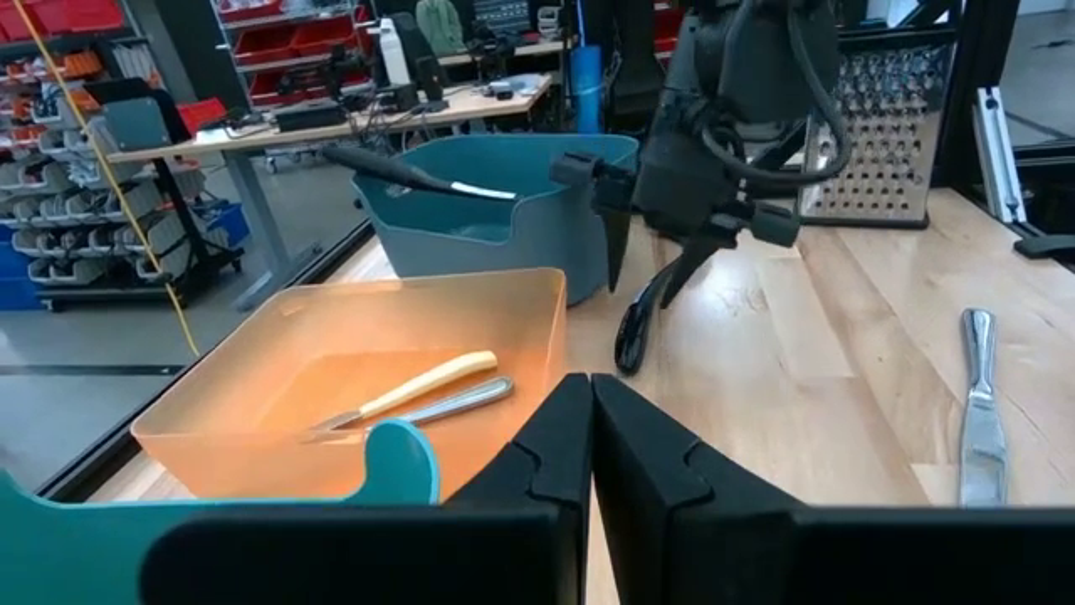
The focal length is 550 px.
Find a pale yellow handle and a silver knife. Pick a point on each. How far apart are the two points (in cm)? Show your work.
Pale yellow handle: at (472, 362), depth: about 43.2 cm
Silver knife: at (983, 451), depth: about 31.0 cm
Offset across the image: about 31.2 cm
Depth offset = 43.2 - 31.0 = 12.2 cm
Straight-line distance = sqrt(offset across the image^2 + depth offset^2) = sqrt(31.2^2 + 12.2^2) = 33.5 cm
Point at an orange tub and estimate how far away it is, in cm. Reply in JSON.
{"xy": [333, 343], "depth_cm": 49.0}
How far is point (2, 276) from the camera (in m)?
3.102
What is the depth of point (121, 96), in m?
2.454
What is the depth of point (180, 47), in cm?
523.0
